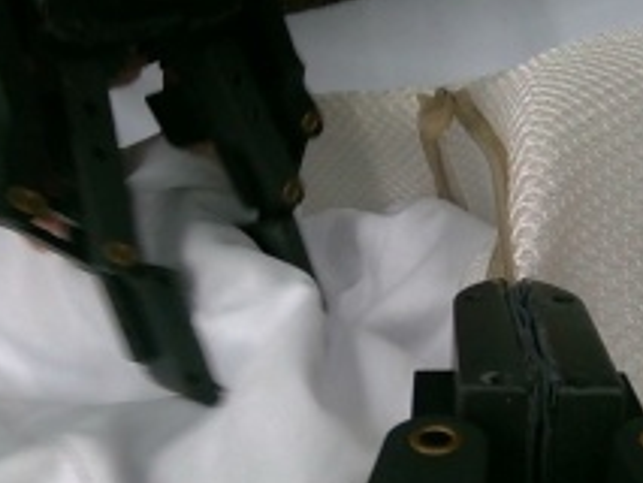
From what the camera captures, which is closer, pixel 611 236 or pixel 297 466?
pixel 297 466

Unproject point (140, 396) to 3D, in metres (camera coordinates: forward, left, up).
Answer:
(0.190, 0.048, -0.043)

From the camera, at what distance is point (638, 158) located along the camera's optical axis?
195mm

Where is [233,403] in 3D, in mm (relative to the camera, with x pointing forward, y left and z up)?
(176, 22, -42)

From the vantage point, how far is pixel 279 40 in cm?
20.3

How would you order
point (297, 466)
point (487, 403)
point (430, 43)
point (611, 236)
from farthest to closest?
1. point (430, 43)
2. point (611, 236)
3. point (297, 466)
4. point (487, 403)

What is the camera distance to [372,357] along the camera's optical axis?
6.99 inches

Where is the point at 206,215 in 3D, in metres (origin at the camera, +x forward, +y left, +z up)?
(0.202, 0.032, 0.007)

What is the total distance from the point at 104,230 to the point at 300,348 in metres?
0.055

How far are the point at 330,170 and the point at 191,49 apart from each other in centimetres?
7.7

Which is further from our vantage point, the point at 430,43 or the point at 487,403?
the point at 430,43

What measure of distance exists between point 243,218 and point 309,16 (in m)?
0.175

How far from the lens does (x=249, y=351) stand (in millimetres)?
180

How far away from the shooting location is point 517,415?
7.2 cm

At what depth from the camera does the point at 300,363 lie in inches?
6.80

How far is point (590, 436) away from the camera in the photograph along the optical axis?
0.229ft

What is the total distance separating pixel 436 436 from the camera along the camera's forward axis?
70 mm

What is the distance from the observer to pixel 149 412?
186 mm

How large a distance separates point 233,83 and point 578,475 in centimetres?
15.3

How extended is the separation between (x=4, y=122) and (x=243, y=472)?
9.7 cm

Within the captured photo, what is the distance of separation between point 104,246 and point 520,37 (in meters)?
0.219

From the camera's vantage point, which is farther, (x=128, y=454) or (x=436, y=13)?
(x=436, y=13)

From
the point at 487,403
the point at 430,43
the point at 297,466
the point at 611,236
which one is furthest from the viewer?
the point at 430,43
